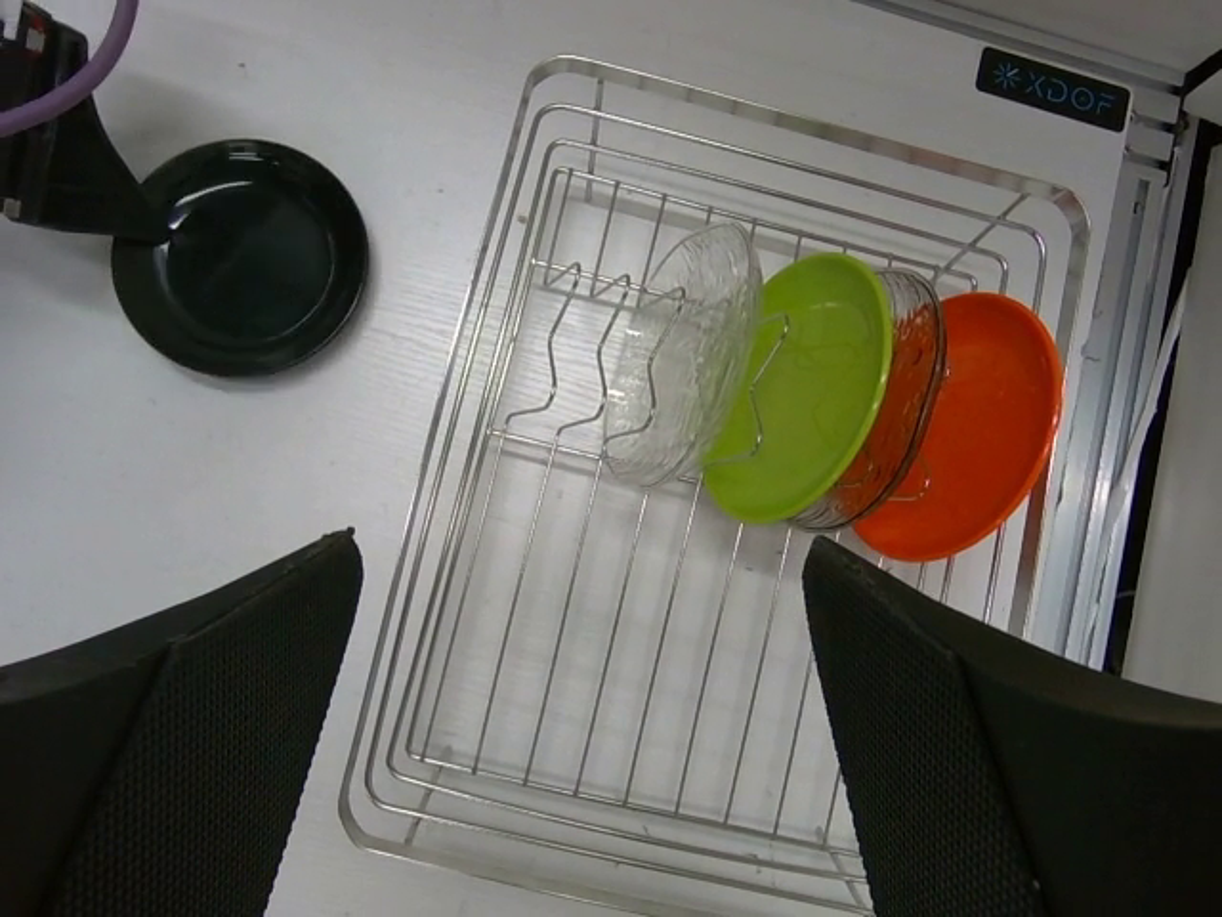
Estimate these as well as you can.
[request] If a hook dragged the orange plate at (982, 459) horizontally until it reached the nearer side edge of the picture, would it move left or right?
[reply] right
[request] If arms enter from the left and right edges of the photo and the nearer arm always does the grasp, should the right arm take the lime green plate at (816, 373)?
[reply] yes
